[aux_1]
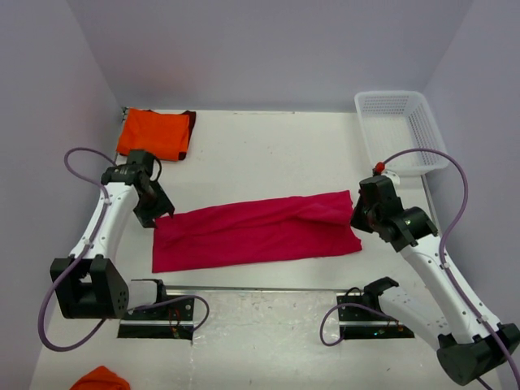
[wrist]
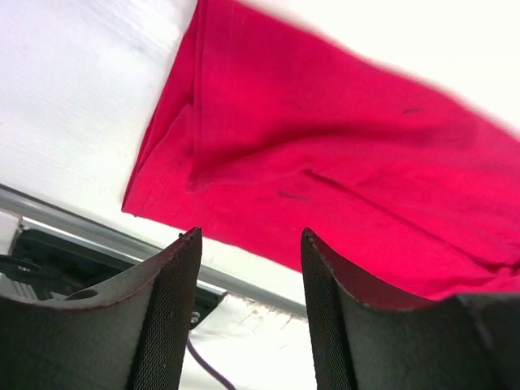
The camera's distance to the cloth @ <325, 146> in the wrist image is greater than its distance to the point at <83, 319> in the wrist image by 179 millimetres.
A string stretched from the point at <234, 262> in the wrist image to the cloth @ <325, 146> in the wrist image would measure 158 millimetres.
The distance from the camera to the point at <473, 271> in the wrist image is 343 millimetres.
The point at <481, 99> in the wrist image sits 230 millimetres from the camera.
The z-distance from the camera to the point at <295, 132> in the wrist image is 229 millimetres.
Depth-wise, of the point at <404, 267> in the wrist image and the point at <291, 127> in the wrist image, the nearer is the point at <291, 127> in the wrist image.
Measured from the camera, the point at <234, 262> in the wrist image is 324 millimetres away.
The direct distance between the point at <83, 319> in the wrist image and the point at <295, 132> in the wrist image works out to 196 millimetres.
